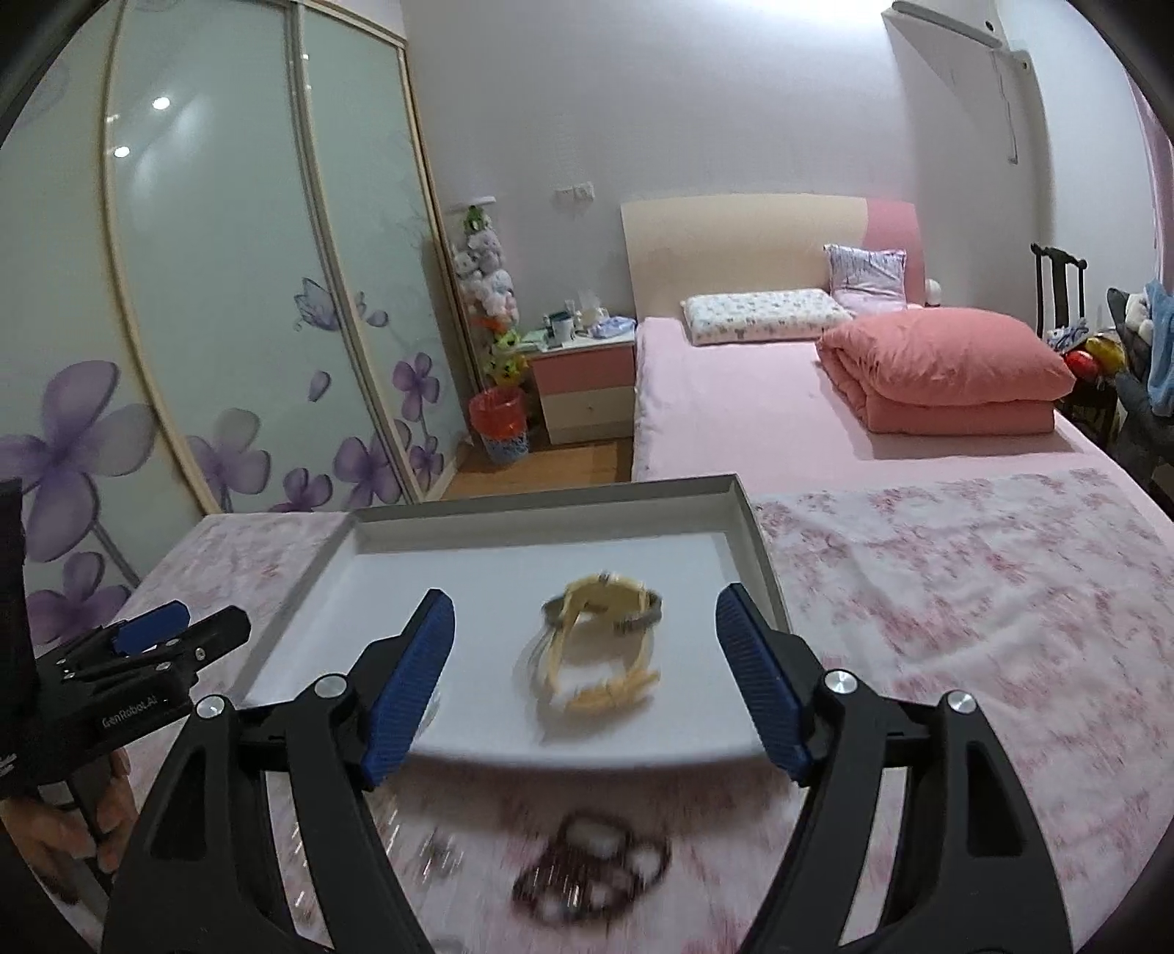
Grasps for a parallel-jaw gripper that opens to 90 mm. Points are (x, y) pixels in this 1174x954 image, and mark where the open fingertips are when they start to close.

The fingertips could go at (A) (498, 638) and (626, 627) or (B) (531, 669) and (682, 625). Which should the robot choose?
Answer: B

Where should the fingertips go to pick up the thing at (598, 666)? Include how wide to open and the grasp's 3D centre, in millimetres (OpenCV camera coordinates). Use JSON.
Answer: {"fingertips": [[529, 666], [685, 630]], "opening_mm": 86, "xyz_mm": [11, 93, 230]}

